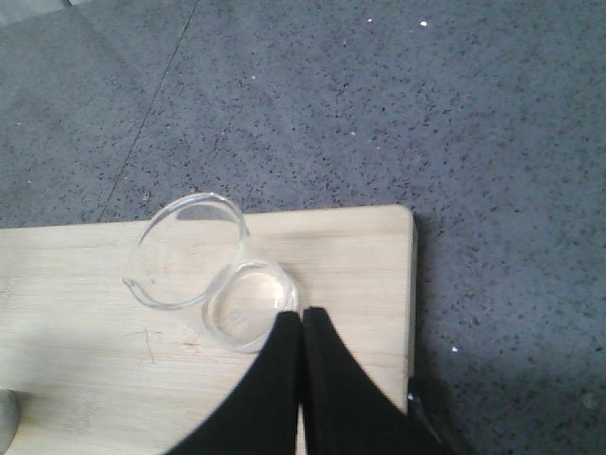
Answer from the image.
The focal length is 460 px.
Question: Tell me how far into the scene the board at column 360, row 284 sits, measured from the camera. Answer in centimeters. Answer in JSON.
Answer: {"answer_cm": 20.7}

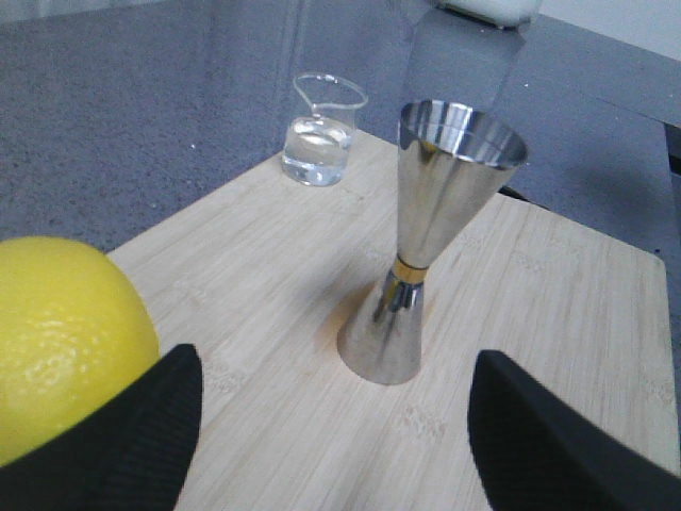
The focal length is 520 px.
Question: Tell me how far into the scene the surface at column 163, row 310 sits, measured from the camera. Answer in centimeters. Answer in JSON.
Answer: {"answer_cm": 24.0}

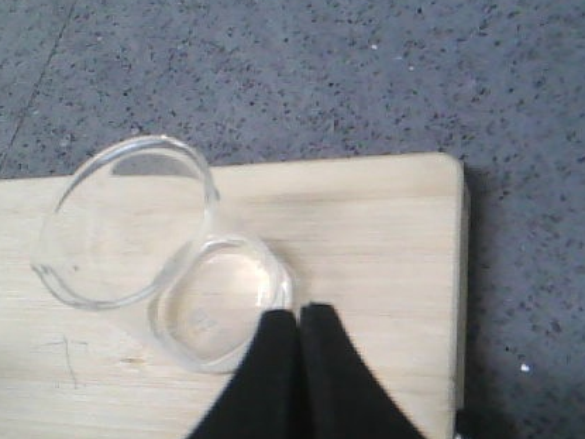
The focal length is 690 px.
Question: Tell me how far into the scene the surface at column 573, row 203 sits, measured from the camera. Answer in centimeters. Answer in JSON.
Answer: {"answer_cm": 21.7}

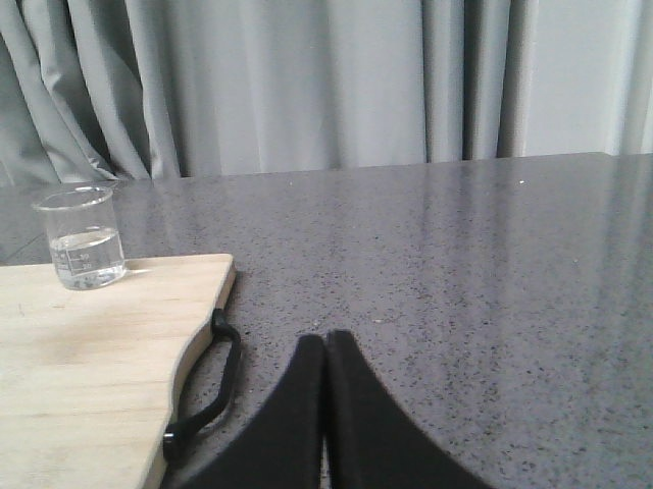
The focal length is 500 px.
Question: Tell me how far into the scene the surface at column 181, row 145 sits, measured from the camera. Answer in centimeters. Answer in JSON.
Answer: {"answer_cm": 71.1}

